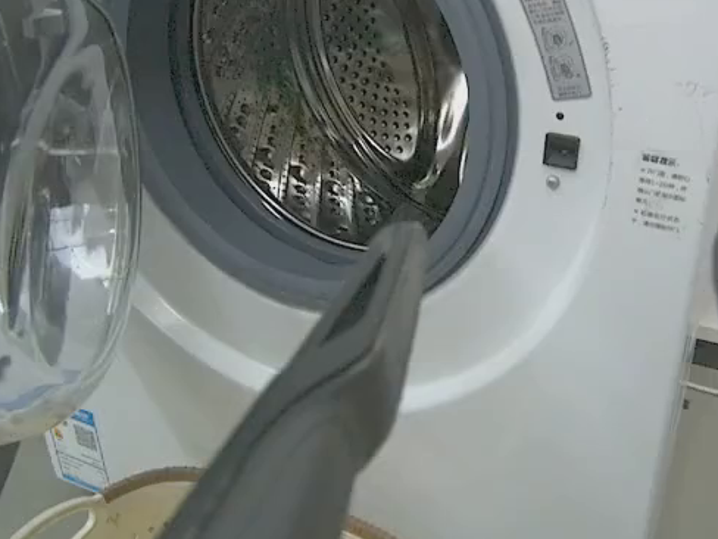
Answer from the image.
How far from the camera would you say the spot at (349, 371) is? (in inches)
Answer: The spot at (349, 371) sits about 3.6in away.
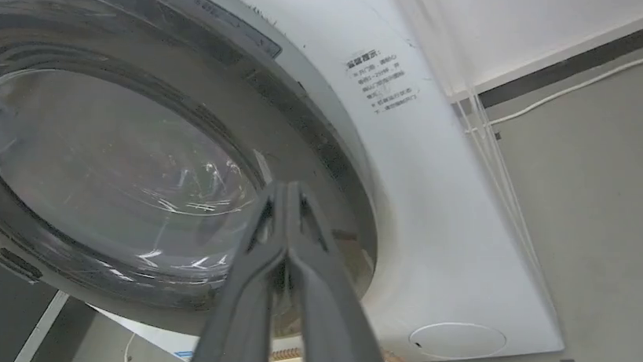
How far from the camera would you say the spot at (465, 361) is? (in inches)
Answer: The spot at (465, 361) sits about 22.6in away.
